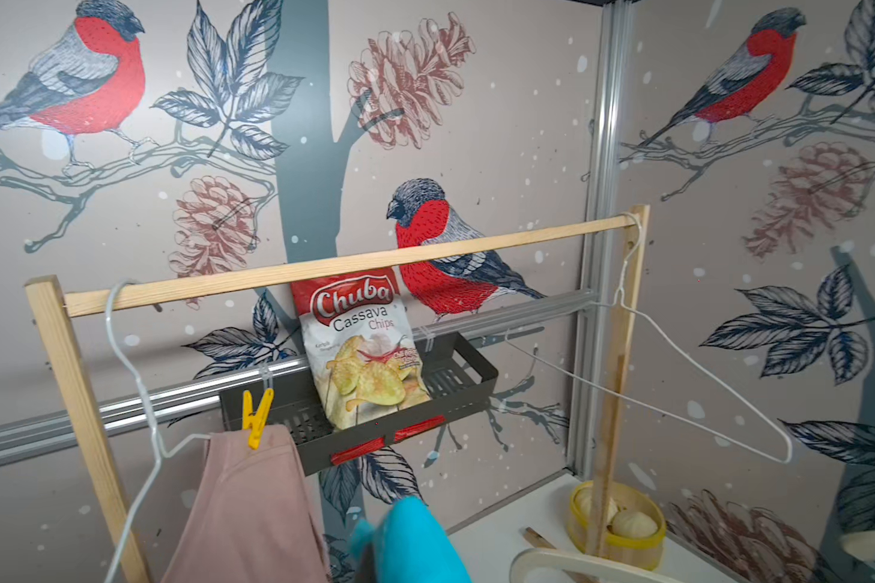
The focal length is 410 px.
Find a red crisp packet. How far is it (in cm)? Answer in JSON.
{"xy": [365, 360], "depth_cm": 56.7}
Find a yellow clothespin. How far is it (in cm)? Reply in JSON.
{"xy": [253, 418], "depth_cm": 38.6}
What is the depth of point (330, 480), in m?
0.741
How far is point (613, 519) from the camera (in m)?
0.783
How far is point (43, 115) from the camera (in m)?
0.440
